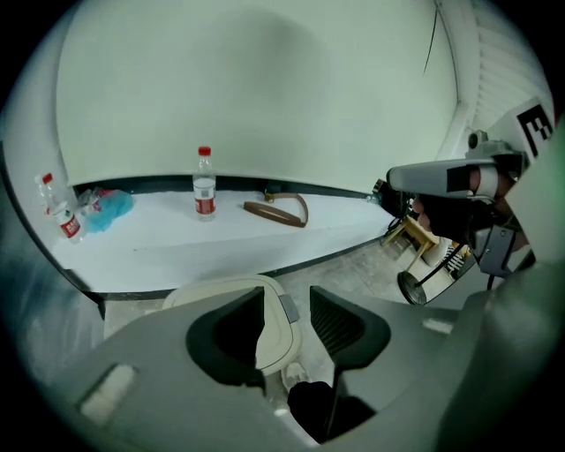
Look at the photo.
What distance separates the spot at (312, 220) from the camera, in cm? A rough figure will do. 60 cm
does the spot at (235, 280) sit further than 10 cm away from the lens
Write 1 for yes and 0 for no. 1
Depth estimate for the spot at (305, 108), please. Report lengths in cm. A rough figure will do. 39 cm
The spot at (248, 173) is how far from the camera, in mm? 476 mm
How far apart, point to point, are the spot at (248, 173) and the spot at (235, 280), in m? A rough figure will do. 0.37 m
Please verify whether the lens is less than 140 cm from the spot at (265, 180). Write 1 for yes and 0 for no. 1
